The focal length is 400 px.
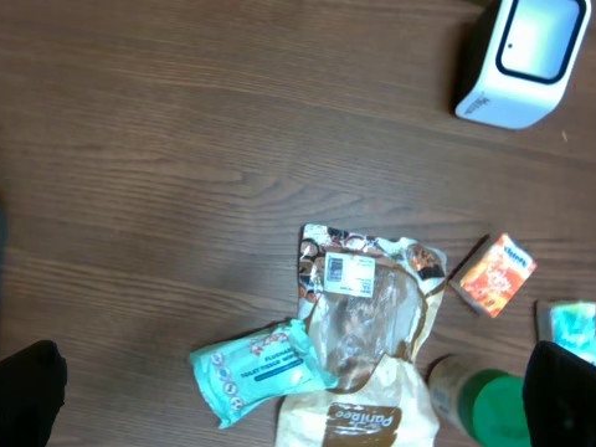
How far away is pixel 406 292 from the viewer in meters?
0.409

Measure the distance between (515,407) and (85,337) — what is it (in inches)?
15.62

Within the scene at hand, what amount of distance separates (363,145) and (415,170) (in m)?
0.064

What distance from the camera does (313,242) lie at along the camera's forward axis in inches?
16.33

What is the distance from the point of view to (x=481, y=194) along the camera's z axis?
462mm

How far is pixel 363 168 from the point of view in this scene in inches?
17.48

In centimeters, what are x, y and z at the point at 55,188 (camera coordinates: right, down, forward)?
(-24.6, -3.6, 39.1)

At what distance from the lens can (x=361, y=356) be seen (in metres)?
0.398

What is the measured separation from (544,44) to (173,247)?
1.370 feet

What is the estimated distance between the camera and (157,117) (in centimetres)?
41.5

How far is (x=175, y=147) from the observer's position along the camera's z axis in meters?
0.415

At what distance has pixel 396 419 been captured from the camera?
1.274 feet

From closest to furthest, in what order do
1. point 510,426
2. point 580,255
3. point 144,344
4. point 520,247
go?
1. point 510,426
2. point 144,344
3. point 520,247
4. point 580,255

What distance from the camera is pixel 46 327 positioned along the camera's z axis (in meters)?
0.375

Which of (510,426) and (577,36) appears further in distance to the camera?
(577,36)

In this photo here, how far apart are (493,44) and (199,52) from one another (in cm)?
29.9

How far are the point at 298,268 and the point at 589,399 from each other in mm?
346

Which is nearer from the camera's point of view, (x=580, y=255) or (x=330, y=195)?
(x=330, y=195)

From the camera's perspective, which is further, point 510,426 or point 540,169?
point 540,169

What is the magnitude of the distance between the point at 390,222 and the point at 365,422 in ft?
0.660

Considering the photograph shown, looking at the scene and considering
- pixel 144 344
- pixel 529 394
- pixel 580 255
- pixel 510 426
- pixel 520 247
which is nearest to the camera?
pixel 529 394

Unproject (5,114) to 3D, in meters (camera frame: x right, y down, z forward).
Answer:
(-0.300, -0.112, 0.391)

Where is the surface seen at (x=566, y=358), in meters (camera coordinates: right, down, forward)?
(0.054, 0.027, 0.085)
